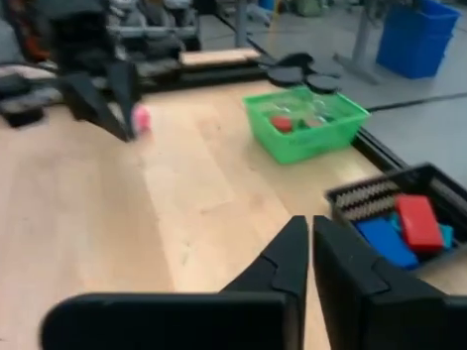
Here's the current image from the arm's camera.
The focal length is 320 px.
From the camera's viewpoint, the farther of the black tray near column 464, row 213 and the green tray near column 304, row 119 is the green tray.
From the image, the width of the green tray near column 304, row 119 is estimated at 0.098 m.
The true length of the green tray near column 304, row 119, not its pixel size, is 0.165 m.
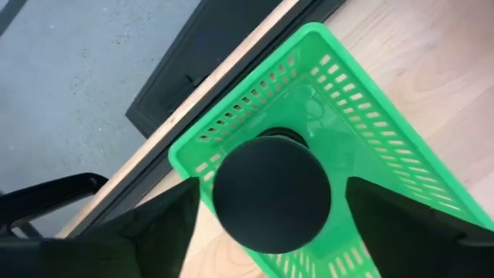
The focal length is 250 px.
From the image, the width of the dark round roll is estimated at 0.046 m.
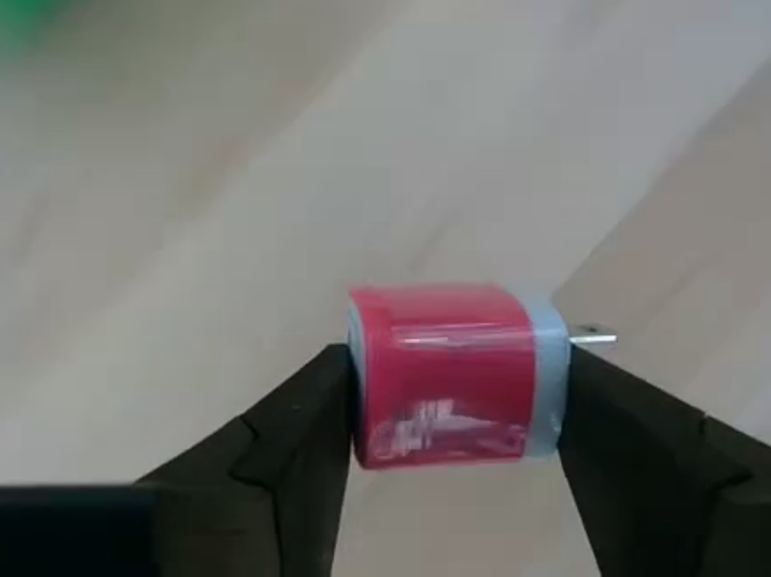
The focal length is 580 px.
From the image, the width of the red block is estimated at 0.034 m.
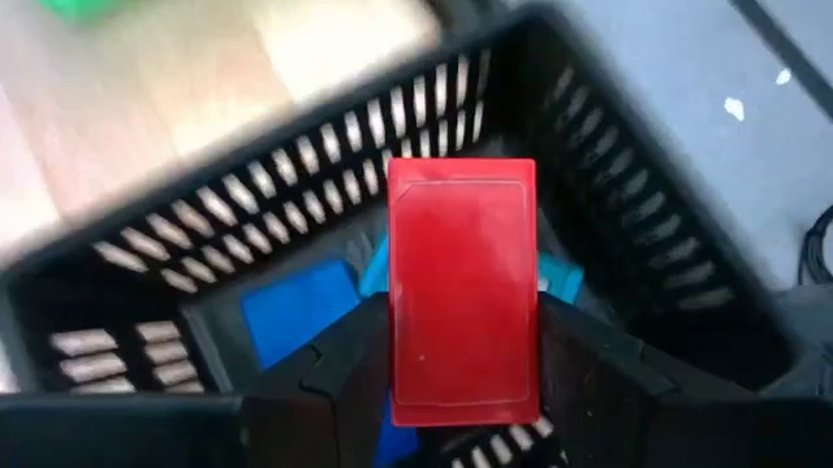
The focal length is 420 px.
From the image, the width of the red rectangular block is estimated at 0.033 m.
